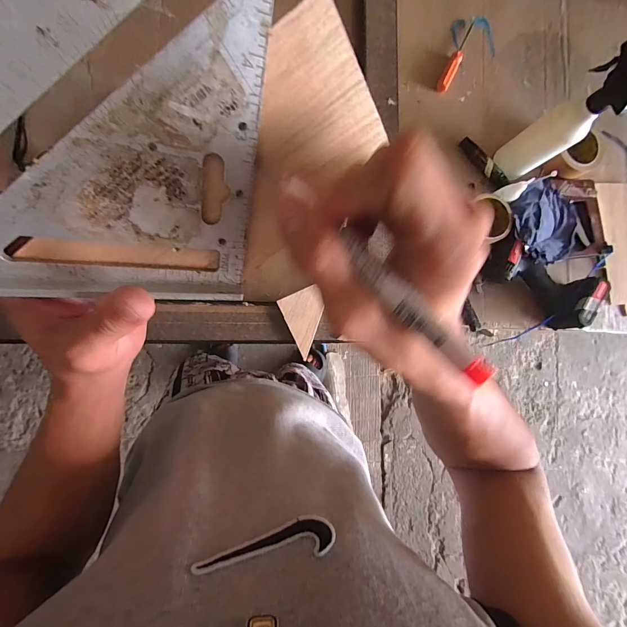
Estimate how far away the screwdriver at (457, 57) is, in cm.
66.6
